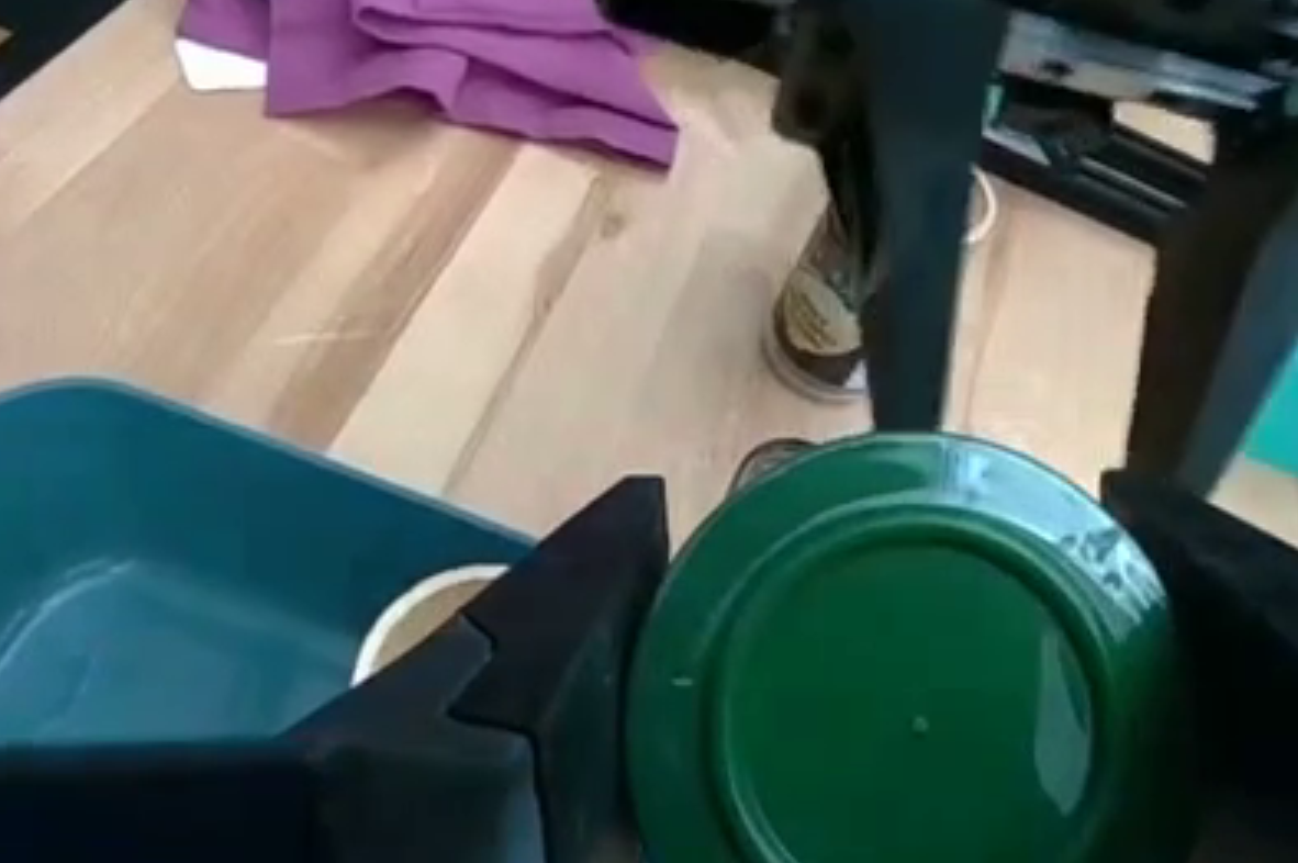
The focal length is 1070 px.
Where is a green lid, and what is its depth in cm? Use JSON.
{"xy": [907, 739], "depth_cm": 8.1}
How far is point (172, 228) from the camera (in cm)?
40.8
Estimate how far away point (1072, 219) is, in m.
0.62
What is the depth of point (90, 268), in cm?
38.6
